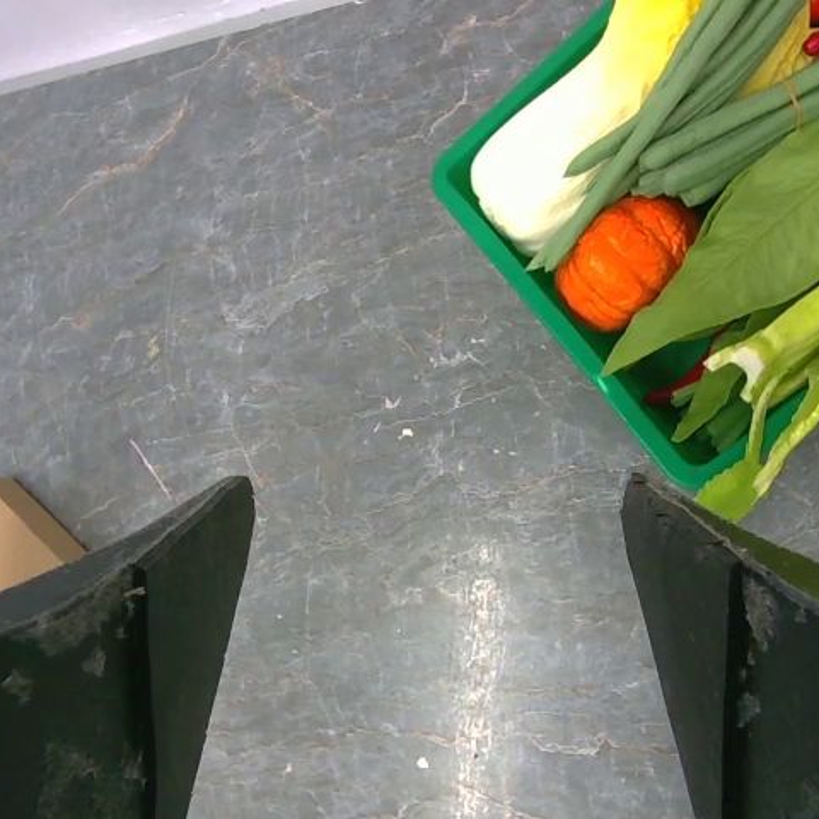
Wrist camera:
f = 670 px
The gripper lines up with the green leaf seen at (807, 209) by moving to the right.
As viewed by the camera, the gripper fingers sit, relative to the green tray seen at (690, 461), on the left.
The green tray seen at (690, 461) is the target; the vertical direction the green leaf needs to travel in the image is down.
